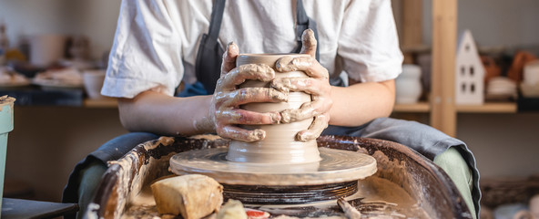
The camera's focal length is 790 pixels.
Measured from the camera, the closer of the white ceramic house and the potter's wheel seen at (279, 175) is the potter's wheel.
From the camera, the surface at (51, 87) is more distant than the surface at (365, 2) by 0.69m.
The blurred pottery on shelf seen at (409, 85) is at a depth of 2.11m.
